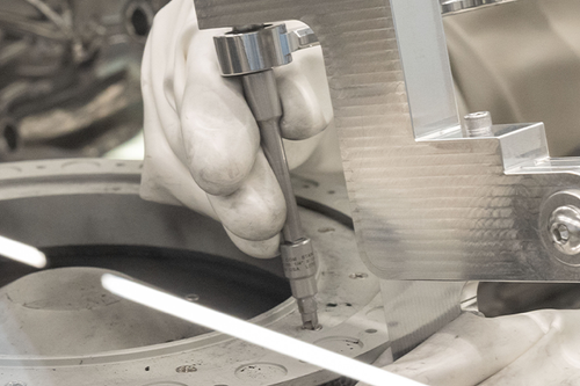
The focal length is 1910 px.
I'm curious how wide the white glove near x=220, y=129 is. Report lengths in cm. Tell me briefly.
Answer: For the white glove near x=220, y=129, the width is 11.5 cm.
